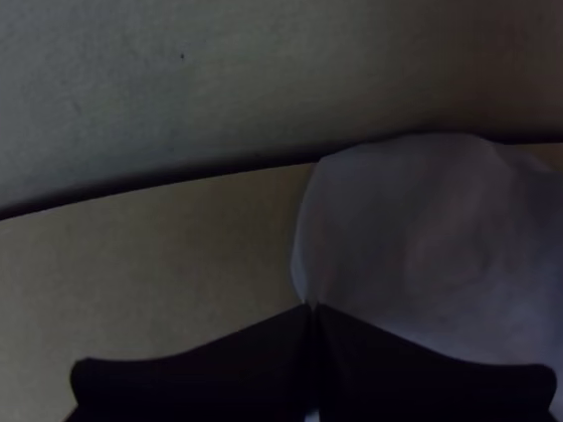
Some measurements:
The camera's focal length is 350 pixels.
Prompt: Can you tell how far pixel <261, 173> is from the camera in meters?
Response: The depth is 0.141 m.

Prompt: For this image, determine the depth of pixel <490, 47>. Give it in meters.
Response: 0.110 m from the camera.

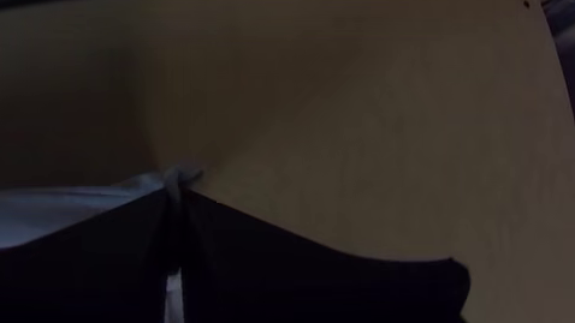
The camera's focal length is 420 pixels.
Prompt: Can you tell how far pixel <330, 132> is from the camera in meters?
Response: The depth is 0.210 m.

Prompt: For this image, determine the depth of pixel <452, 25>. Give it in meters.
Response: 0.241 m from the camera.

